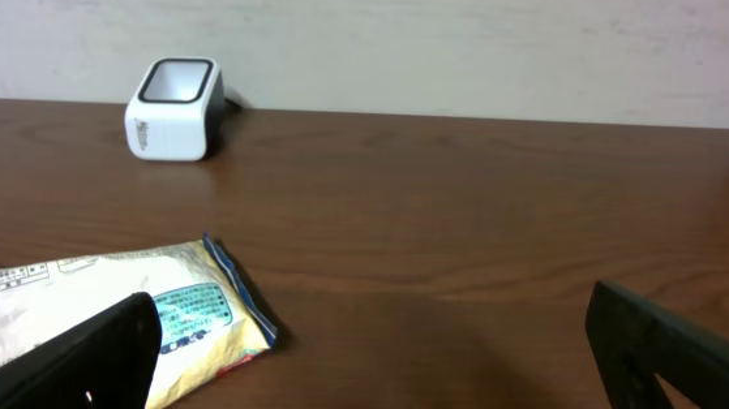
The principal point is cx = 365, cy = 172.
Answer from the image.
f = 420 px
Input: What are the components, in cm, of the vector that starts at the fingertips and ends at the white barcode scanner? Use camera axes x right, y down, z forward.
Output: -20.1, -10.8, 35.6
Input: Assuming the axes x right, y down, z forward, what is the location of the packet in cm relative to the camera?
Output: -20.4, 7.8, 24.9
